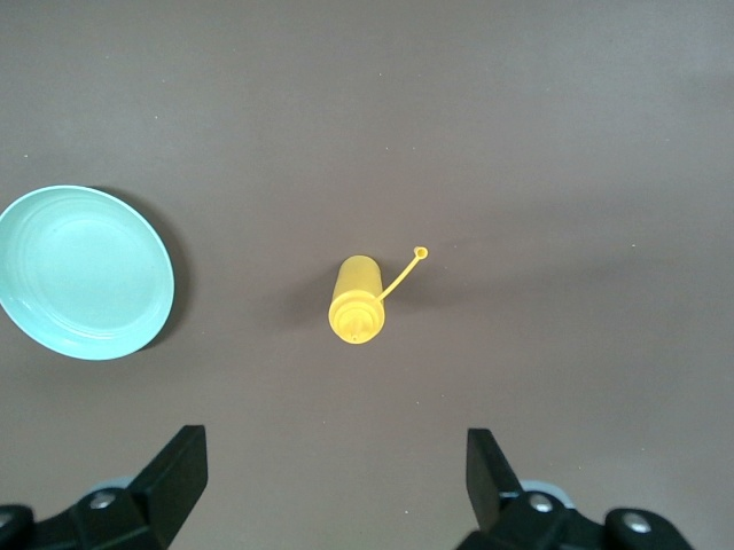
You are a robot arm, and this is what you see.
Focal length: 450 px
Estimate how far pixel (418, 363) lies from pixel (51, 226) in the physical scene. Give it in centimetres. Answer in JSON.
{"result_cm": 44.5}

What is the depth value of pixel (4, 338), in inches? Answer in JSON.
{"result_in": 20.8}

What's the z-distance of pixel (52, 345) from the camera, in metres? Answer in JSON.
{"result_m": 0.508}

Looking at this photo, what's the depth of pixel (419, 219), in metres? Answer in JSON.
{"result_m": 0.494}

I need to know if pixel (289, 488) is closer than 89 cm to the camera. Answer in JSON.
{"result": true}

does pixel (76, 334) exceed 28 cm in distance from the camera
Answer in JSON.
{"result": true}

